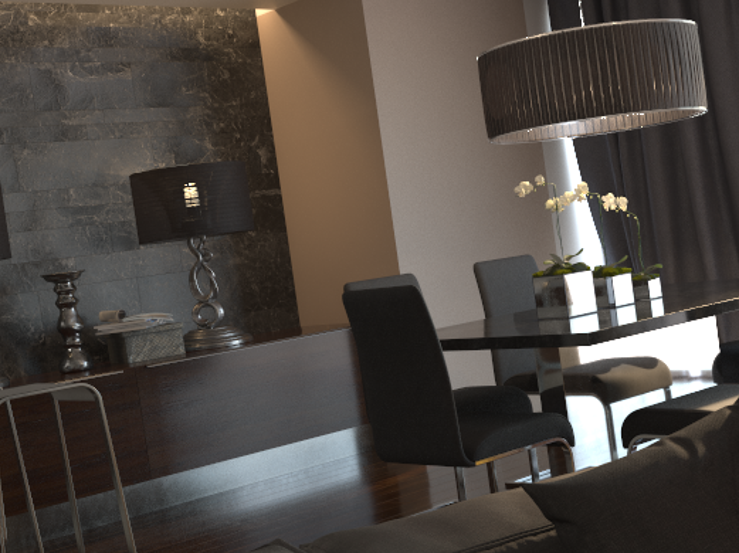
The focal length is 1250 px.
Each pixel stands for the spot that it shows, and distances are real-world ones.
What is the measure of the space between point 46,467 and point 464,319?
7.87ft

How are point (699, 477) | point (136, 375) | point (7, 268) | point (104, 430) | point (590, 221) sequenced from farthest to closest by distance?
point (590, 221) → point (7, 268) → point (136, 375) → point (104, 430) → point (699, 477)

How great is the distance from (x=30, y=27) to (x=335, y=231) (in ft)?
6.19

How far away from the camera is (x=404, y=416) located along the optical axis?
12.6 ft

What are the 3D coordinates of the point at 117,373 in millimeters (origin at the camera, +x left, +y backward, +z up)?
(1151, -5859, -446)

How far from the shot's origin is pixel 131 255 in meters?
6.73

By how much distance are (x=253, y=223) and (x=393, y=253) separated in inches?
29.4

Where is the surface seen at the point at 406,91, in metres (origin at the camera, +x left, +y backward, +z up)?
(-0.20, -6.73, 1.00)

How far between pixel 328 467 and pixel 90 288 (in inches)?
60.3

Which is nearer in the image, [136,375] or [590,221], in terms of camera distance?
[136,375]

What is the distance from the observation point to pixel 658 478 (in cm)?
175

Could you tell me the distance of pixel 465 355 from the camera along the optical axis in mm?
6891

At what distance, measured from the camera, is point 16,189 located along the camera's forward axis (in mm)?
6370

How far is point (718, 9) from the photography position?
6.78 meters

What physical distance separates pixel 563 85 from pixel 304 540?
2031 millimetres

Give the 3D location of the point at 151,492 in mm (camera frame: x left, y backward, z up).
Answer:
(1017, -5967, -1014)

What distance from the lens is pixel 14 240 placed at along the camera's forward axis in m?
6.35

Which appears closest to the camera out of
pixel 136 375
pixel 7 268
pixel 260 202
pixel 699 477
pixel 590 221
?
pixel 699 477

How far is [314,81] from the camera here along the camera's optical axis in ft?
22.9

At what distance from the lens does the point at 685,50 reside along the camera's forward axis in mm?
4189

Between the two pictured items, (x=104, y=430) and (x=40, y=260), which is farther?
(x=40, y=260)

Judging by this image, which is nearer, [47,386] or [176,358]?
[47,386]

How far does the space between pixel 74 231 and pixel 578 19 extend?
10.7 ft
